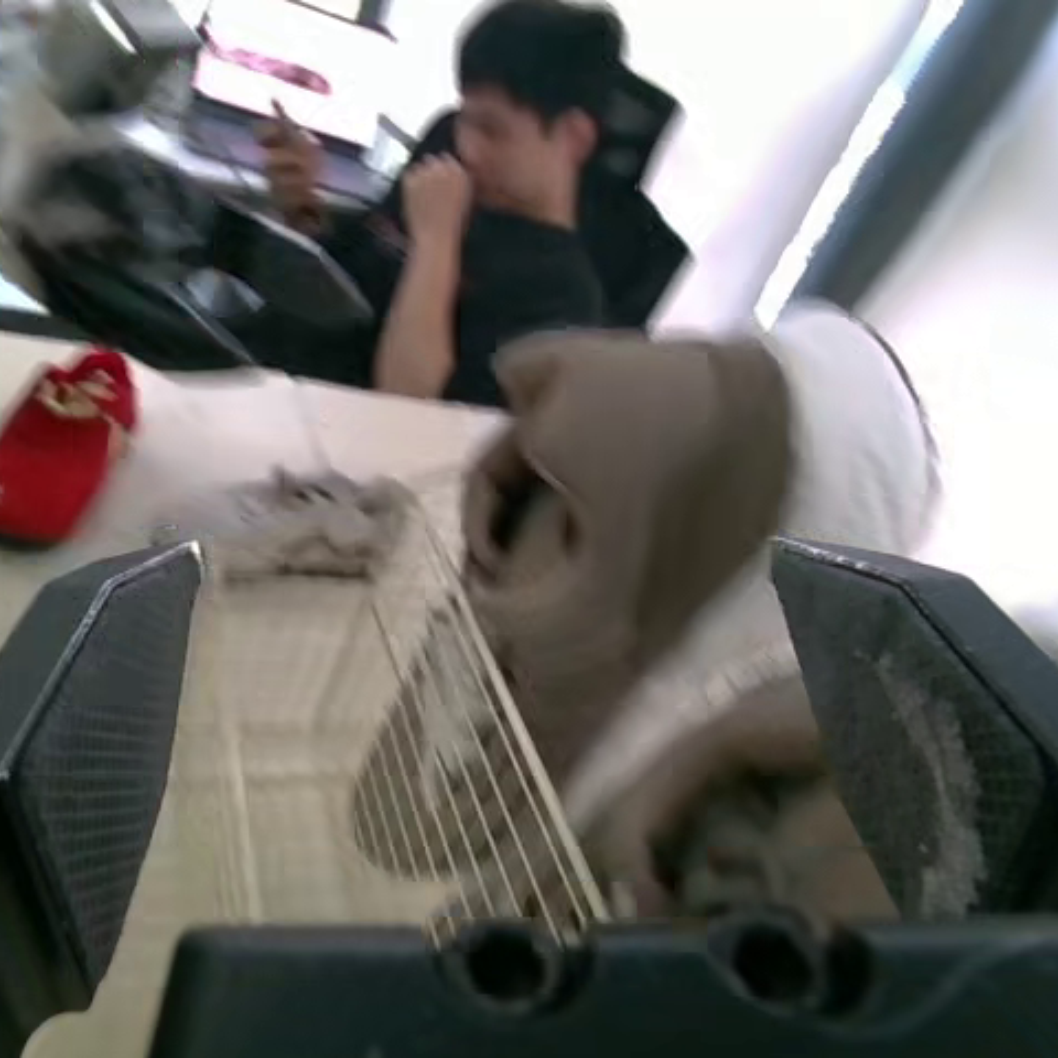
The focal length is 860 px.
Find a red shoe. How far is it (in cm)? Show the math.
Location: (36, 479)
Endpoints: (12, 416), (102, 484)
Apparent span = √((102 - 12)² + (484 - 416)²) = 113 px
Real span ≈ 7.0 cm
Distance from the camera = focal length · real span / apparent span = 860 · 7.0 / 113 = 53.3 cm
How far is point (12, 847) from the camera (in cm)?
6.2
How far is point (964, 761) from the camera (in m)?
0.068
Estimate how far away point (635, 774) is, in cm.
21.5
